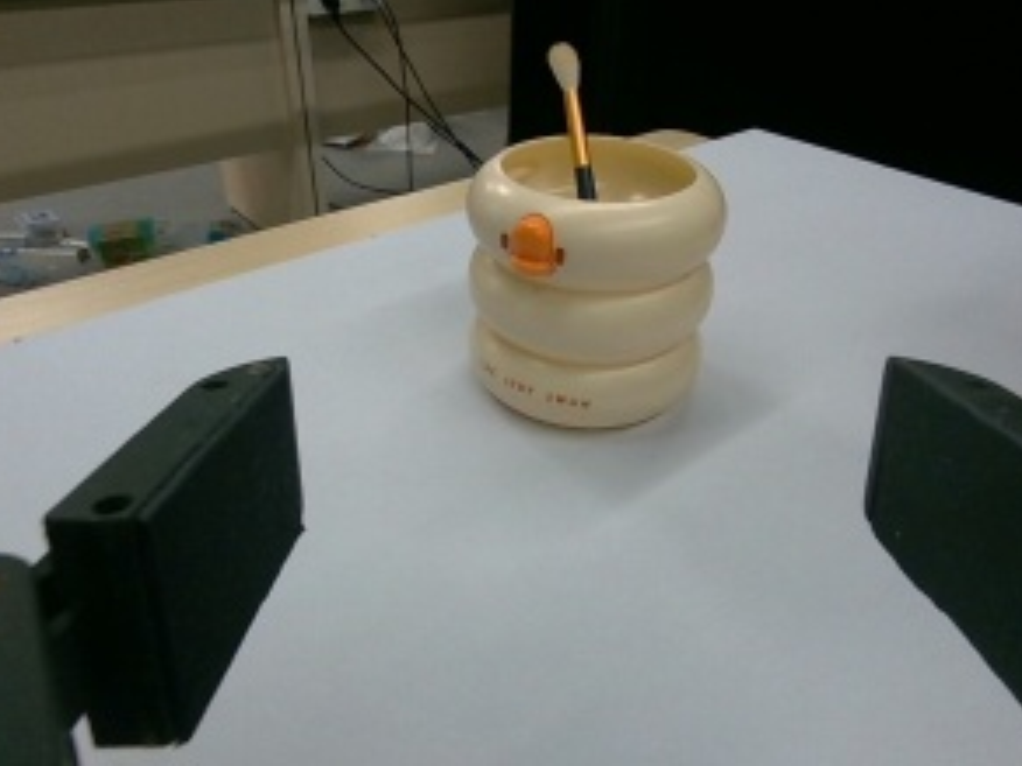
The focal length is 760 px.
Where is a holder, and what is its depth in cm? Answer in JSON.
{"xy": [593, 281], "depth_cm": 27.4}
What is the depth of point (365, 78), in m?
1.728
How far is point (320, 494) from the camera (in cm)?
28.2
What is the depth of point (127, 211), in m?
2.211
